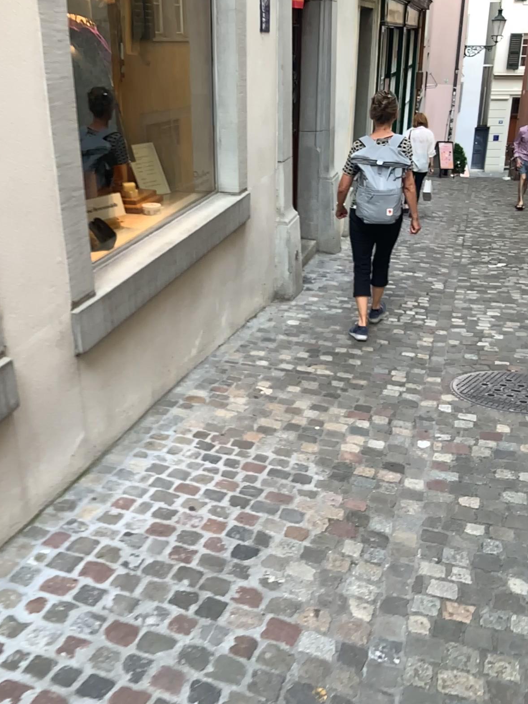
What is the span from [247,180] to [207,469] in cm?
244

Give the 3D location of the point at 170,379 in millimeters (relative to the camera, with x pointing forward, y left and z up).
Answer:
(3786, 494, -142)

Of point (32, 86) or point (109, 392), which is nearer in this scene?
point (32, 86)

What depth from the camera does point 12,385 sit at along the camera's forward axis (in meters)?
2.30

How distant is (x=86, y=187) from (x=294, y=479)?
6.15 feet

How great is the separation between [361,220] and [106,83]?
185 cm

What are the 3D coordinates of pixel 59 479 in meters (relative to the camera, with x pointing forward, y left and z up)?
(2.74, 0.78, -0.49)

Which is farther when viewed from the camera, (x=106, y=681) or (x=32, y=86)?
(x=32, y=86)

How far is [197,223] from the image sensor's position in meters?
3.95

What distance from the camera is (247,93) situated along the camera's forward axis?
4727 millimetres

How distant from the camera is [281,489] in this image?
294 centimetres

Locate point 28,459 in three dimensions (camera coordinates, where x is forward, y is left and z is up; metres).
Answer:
(2.49, 0.82, -0.37)

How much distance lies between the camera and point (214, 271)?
4346 mm

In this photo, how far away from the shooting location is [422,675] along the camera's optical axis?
2.02 m

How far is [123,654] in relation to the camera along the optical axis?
199 centimetres

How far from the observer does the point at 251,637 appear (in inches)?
83.0

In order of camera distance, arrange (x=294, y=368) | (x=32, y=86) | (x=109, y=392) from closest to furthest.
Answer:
(x=32, y=86), (x=109, y=392), (x=294, y=368)

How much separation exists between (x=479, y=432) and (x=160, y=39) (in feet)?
9.97

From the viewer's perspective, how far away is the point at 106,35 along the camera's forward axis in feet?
13.2

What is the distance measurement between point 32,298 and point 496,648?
1.83m

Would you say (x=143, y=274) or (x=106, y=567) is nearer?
(x=106, y=567)

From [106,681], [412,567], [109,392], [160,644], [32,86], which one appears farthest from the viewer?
[109,392]

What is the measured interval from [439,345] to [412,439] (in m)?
1.50
